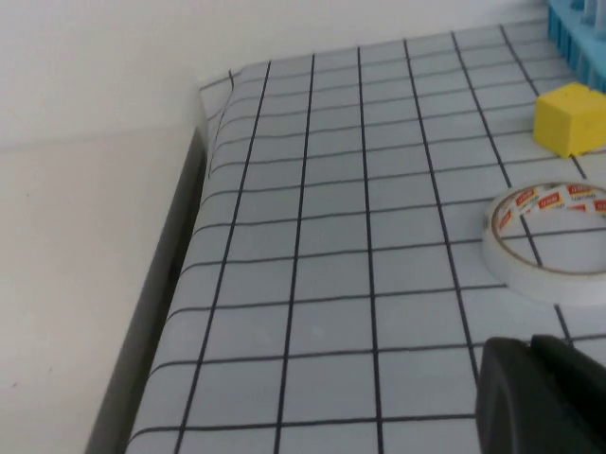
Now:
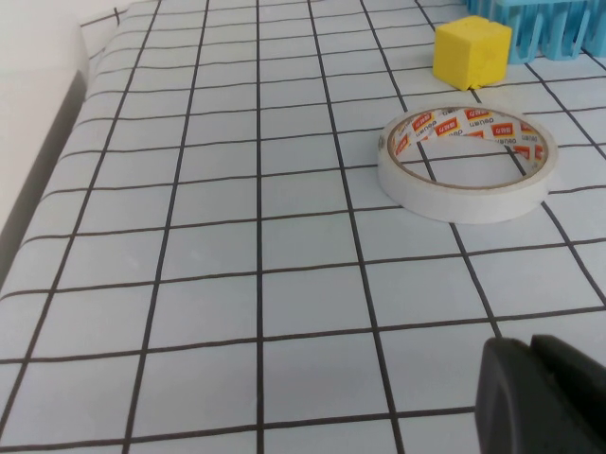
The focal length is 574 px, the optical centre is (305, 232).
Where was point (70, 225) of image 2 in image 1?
[210, 298]
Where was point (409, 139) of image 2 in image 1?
[512, 213]
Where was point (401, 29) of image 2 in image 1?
[500, 88]
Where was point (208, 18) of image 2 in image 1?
[314, 81]
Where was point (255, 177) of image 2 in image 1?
[366, 251]
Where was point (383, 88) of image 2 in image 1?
[484, 155]
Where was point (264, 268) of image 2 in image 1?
[379, 346]
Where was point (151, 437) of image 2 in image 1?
out of view
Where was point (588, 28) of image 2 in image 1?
out of view
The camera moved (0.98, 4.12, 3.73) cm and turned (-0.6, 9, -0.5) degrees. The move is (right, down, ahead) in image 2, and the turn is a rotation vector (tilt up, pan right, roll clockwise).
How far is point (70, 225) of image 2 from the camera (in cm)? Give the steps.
Same point in image 1: (210, 298)
Lens distortion: small
Without the rotation = (210, 298) rotated by (0.6, -9, 0.5) degrees = (114, 293)
Parallax in y = 293 - 225 = 68 px
Pixels from centre = 293 - 232 = 61 px
Depth = (focal length × move down - pixels from centre × move ahead) / parallax = (574 × 4.12 - 61 × 3.73) / 68 = (2364.88 - 227.53) / 68 = 2137.35 / 68 = 31.4 cm
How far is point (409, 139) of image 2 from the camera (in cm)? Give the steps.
Same point in image 1: (512, 213)
Lens distortion: small
Without the rotation = (512, 213) rotated by (0.6, -9, 0.5) degrees = (415, 209)
Parallax in y = 209 - 139 = 70 px
Pixels from centre = 209 - 232 = -23 px
Depth = (focal length × move down - pixels from centre × move ahead) / parallax = (574 × 4.12 - (-23) × 3.73) / 70 = (2364.88 - (-85.79)) / 70 = 2450.67 / 70 = 35.0 cm
